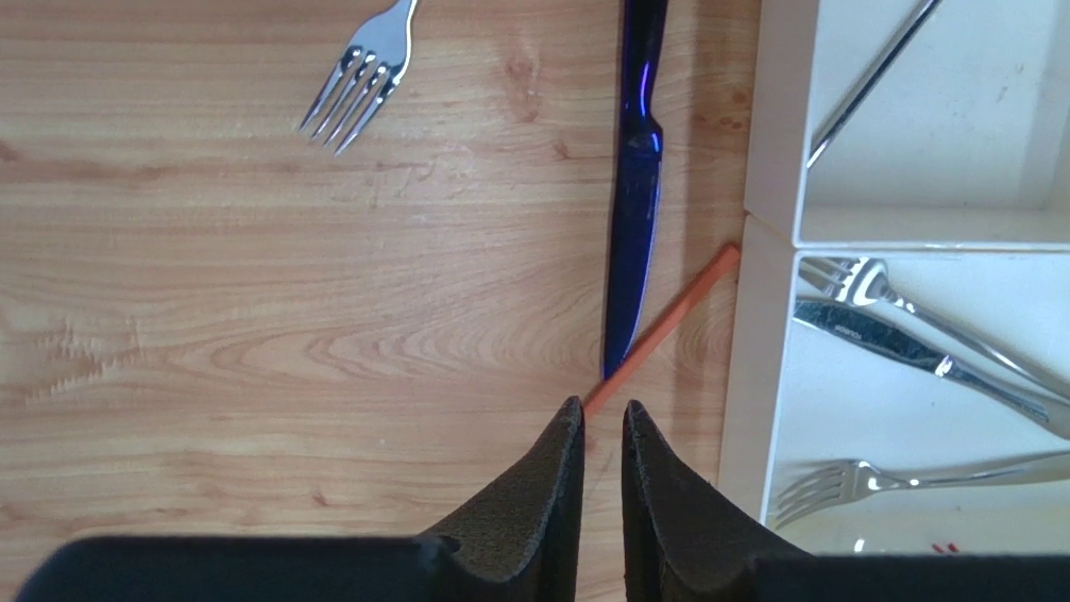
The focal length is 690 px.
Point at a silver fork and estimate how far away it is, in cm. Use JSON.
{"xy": [373, 59], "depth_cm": 27.5}
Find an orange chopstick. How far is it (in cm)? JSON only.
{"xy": [663, 329], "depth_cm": 32.2}
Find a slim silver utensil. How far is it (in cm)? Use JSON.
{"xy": [894, 49], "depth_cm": 28.6}
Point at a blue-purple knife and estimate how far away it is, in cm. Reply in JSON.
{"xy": [640, 146], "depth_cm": 29.2}
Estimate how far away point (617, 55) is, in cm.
28.4
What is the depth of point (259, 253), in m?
0.30
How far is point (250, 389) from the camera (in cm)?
32.0
